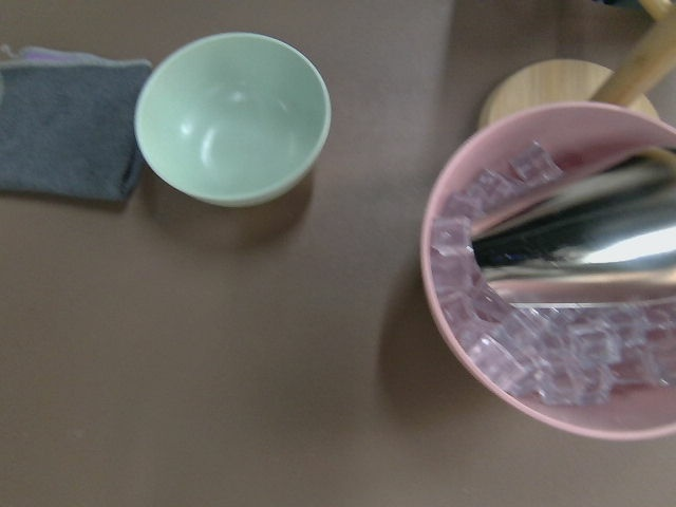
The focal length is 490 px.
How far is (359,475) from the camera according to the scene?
1.071 ft

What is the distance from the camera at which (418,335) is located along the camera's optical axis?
35.4cm

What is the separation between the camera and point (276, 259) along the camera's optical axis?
14.61 inches

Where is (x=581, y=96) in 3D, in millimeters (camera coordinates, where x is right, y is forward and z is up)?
(200, 402, 128)

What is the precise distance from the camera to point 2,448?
33.2cm

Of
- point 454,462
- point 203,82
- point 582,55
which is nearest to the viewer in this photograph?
point 454,462

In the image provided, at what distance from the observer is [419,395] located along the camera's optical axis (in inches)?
13.45

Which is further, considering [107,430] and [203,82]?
[203,82]

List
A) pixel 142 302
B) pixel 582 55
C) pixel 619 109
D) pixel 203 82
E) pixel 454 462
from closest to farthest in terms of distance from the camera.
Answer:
pixel 619 109
pixel 454 462
pixel 142 302
pixel 203 82
pixel 582 55

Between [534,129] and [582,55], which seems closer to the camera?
[534,129]

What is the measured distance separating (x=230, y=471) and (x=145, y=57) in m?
0.346

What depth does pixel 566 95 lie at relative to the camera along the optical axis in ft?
1.321

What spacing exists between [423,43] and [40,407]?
415 millimetres

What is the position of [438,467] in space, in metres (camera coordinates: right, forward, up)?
(0.067, 0.328, -0.145)

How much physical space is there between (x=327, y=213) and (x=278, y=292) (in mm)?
72

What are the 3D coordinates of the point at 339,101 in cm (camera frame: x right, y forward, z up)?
(0.0, 40.9, 12.6)

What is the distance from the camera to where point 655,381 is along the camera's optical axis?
288 millimetres

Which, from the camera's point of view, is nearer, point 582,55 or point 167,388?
point 167,388

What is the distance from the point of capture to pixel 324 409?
1.113 ft

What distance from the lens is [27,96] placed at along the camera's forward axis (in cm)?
41.4

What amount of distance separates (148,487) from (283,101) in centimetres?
29.4

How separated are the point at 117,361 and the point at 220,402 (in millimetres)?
81

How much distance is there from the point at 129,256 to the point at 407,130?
241mm
